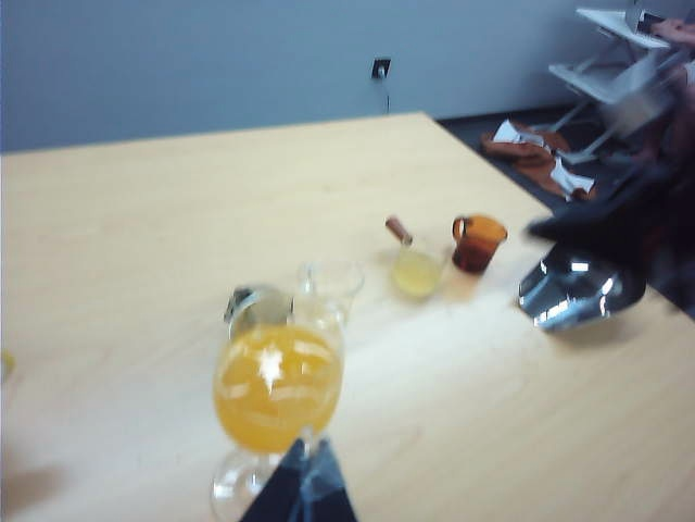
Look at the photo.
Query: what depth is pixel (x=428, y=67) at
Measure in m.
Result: approx. 2.589 m
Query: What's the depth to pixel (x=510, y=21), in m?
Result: approx. 2.686 m
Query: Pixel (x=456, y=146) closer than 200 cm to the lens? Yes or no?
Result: yes
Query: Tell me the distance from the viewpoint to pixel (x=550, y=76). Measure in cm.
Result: approx. 317.0 cm
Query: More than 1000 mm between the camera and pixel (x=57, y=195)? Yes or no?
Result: no
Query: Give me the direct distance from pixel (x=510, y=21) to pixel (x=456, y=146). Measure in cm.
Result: approx. 214.4 cm
